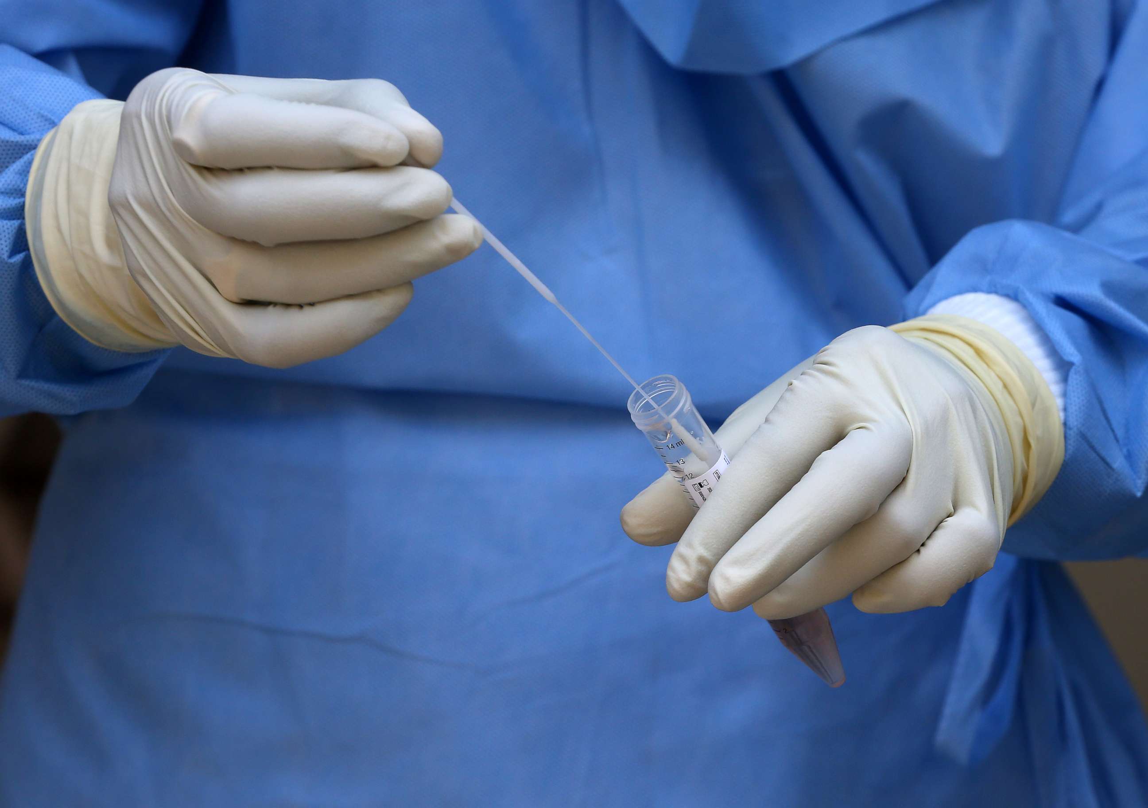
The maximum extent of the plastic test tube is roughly twelve centimetres.
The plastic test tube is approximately two centimetres in width.
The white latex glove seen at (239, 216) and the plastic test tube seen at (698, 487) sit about seventeen centimetres from each other.
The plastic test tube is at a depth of forty-six centimetres.
